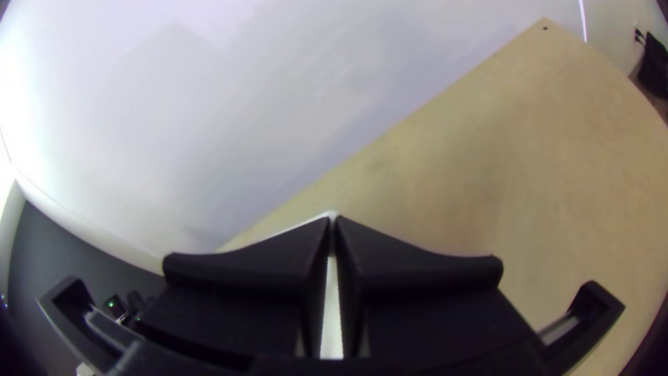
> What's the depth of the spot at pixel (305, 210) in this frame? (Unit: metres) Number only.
0.346
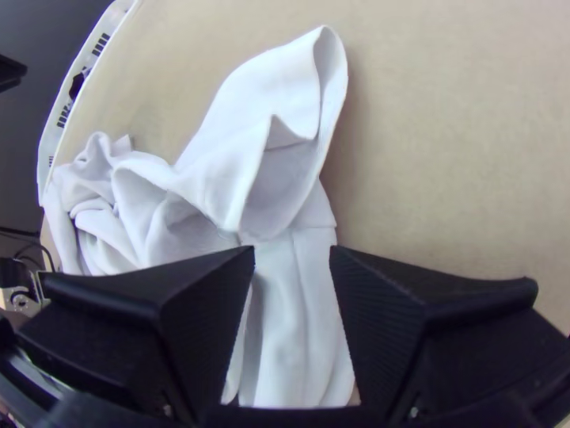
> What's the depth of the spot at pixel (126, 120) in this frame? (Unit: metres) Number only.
0.291
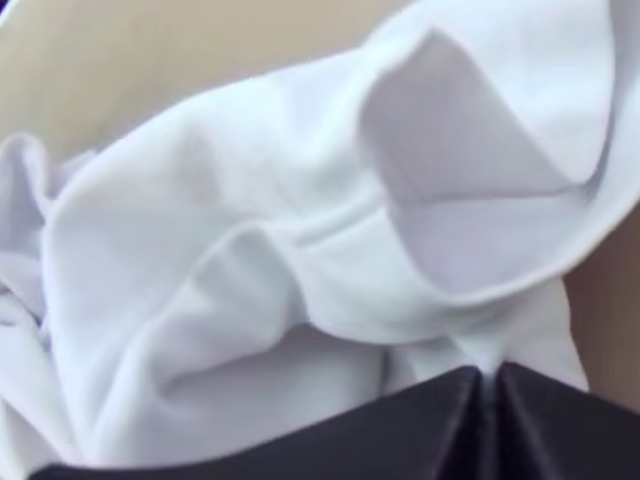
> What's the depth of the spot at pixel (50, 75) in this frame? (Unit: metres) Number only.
0.405
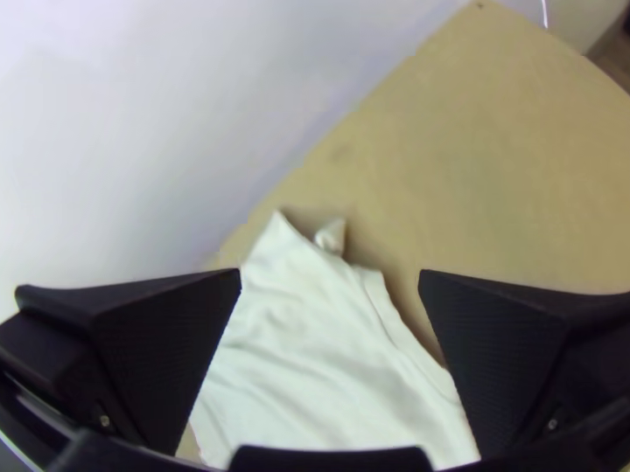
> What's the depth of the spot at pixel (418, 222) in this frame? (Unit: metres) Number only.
0.305
